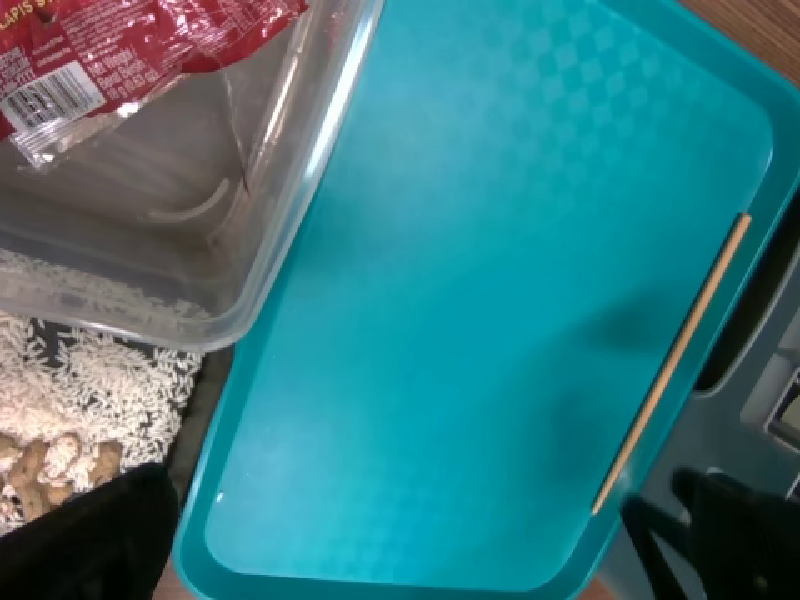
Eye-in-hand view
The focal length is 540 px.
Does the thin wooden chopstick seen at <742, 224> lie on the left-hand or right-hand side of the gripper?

right

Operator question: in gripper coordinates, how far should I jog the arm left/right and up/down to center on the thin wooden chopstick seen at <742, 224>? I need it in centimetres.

right 20.8 cm, then down 4.1 cm

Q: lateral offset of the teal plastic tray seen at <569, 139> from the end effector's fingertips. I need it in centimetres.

right 7.7 cm

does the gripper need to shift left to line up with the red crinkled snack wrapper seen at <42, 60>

yes

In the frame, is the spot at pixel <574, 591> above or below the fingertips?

below

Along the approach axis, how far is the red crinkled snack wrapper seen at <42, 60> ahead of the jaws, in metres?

~0.145 m

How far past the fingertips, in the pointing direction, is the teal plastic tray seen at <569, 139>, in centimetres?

~24.9 cm

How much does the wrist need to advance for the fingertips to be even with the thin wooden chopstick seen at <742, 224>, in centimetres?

~28.0 cm

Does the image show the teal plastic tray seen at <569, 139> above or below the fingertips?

above

